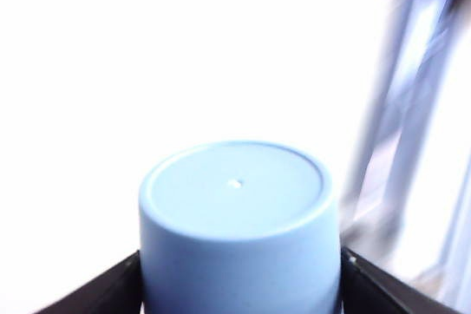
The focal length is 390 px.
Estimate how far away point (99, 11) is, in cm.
55.2
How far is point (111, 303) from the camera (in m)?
0.101
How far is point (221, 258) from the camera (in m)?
0.091
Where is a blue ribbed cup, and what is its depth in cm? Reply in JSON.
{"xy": [239, 234], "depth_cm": 9.0}
